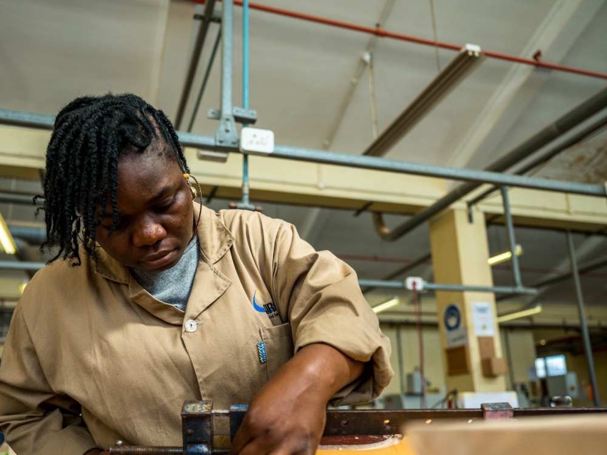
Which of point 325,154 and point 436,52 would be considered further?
point 436,52

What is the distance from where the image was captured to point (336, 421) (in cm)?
86

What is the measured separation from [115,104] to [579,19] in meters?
5.10

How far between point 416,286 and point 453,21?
2324 mm

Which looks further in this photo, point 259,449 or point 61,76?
point 61,76

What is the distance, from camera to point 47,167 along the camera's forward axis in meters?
1.02

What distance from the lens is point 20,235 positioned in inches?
254

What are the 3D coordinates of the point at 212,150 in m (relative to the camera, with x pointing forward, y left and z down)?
(2.30, 0.40, -0.34)

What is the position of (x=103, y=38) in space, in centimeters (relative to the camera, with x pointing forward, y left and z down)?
(419, 162, -153)

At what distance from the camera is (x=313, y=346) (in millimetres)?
812

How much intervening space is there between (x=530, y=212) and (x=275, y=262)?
612 cm

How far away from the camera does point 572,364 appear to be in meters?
16.8

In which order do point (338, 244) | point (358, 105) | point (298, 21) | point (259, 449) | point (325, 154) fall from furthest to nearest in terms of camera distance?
1. point (338, 244)
2. point (358, 105)
3. point (298, 21)
4. point (325, 154)
5. point (259, 449)

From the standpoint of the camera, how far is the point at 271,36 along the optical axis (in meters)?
4.46

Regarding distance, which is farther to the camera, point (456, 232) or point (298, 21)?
point (456, 232)

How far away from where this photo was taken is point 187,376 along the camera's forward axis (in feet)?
3.11

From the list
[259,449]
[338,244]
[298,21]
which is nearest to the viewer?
[259,449]

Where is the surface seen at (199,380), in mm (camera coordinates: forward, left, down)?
(934, 186, 273)

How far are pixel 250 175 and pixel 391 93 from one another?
1579 mm

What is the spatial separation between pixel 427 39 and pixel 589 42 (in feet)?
5.31

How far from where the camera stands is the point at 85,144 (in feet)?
3.13

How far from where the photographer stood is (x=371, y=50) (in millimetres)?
4754

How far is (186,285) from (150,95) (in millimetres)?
3975
